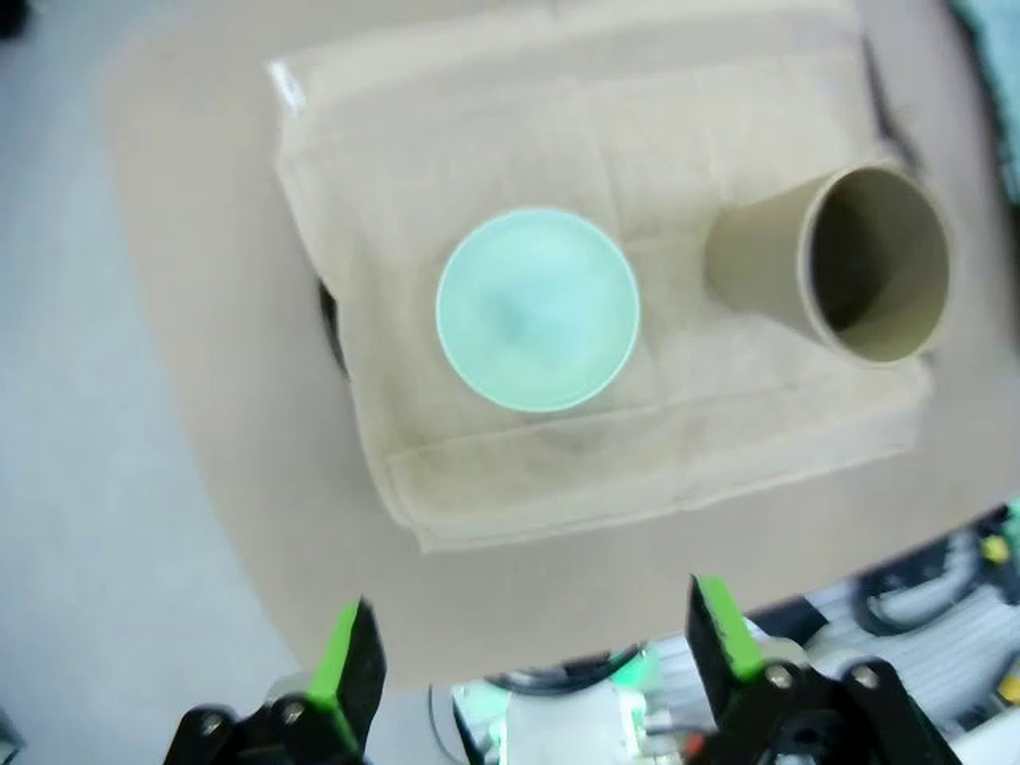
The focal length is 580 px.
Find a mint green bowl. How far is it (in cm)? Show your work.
Pixel: (536, 298)
Opposite edges: (437, 310), (639, 310)
Span in pixels = 639 − 437 = 202 px
Real span ≈ 12.3 cm
Depth = focal length × real span ÷ span in pixels = 580 × 12.3 ÷ 202 = 35.3 cm
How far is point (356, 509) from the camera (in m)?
0.410
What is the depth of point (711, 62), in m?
0.339
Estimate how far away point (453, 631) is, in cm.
44.2
